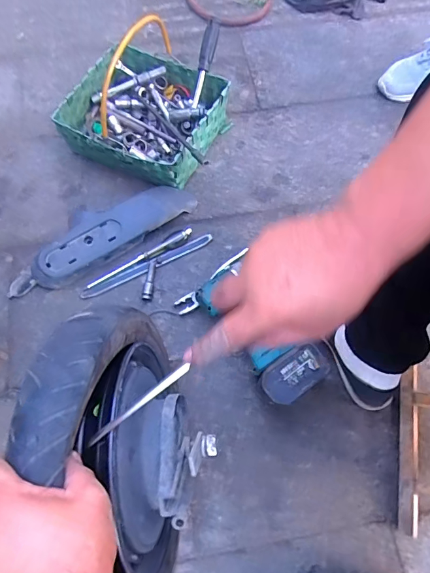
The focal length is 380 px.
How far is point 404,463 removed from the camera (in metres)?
0.623

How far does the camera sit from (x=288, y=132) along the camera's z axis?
0.944 metres

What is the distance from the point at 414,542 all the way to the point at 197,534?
1.111 feet

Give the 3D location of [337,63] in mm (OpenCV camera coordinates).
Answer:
(340, -619, 1065)

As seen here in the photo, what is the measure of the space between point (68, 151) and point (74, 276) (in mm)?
345

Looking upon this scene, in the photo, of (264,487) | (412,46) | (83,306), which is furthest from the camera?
(412,46)

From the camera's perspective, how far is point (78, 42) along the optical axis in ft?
3.538

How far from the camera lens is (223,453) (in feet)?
2.133

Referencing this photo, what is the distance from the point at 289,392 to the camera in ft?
2.031

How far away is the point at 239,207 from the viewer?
0.856 metres

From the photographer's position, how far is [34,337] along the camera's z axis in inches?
29.25

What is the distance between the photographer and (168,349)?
0.719 meters

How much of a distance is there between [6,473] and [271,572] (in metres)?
0.478

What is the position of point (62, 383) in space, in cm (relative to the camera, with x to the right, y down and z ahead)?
(-13.6, 8.6, 34.1)

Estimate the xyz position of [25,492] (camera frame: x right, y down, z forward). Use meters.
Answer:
(-0.139, 0.151, 0.281)

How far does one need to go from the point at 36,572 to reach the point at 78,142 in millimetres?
803

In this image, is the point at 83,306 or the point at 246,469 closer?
the point at 246,469

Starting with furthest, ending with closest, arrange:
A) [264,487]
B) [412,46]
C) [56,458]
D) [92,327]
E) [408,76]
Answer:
[412,46] > [408,76] > [264,487] > [92,327] > [56,458]

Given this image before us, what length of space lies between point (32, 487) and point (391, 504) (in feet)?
1.867

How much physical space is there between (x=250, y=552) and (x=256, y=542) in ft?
0.053

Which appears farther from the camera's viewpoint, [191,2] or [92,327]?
[191,2]

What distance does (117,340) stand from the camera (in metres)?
0.430

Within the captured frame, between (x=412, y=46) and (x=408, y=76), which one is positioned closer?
(x=408, y=76)
